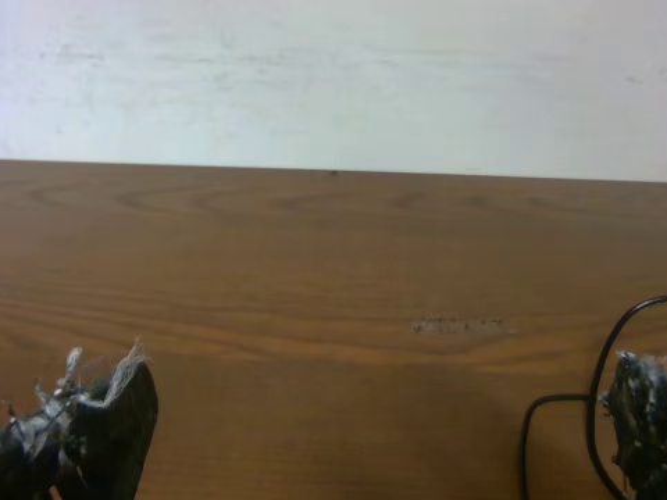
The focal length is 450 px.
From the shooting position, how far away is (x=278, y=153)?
600 mm

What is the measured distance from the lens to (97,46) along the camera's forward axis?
0.561 metres

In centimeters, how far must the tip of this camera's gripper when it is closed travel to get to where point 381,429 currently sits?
19.8

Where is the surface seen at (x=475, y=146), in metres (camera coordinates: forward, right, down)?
(0.558, 0.181, -0.131)

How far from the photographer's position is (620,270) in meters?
0.400

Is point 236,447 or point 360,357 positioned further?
point 360,357

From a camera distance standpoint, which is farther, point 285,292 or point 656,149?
point 656,149

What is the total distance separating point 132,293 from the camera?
40.0cm

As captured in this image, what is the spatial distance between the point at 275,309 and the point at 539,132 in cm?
39.4

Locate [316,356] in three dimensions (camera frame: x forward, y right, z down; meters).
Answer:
(0.329, -0.012, 0.077)

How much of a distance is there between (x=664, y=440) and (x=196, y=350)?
313mm

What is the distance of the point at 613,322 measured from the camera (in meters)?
0.343

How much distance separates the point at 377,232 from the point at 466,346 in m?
0.175

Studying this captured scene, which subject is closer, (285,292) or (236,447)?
(236,447)

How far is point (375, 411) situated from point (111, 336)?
210mm

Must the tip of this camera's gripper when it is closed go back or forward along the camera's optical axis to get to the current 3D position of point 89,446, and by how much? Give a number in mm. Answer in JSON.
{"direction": "back", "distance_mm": 18}

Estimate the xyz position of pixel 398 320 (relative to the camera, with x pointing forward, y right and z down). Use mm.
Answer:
(358, 52, 56)

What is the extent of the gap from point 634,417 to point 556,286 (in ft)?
1.090

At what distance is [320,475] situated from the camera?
25.4cm

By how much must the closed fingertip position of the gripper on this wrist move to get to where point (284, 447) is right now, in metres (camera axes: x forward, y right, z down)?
(0.175, -0.037, 0.083)

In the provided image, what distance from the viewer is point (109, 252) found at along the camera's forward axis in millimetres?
457

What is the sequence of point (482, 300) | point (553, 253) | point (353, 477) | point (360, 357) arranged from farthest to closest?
point (553, 253) → point (482, 300) → point (360, 357) → point (353, 477)

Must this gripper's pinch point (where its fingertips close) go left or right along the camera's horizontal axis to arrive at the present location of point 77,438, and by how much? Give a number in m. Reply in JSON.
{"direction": "left", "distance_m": 0.048}

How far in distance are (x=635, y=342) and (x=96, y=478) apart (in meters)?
0.364

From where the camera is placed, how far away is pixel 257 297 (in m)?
0.389

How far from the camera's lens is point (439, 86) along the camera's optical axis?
526 mm

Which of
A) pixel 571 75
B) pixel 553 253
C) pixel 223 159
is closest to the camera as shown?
pixel 553 253
